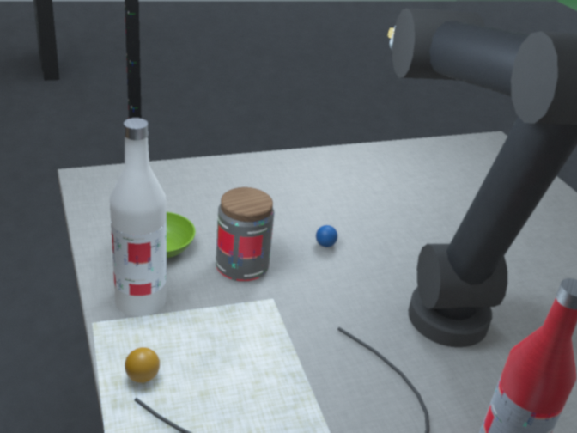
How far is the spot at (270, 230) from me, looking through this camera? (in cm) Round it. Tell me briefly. The depth is 111 centimetres.
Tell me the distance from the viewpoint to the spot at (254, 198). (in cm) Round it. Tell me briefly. The spot at (254, 198) sits about 110 centimetres away.
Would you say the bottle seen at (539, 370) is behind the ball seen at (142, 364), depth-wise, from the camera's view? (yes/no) no
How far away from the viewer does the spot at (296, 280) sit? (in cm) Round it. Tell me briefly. Its depth is about 115 centimetres.
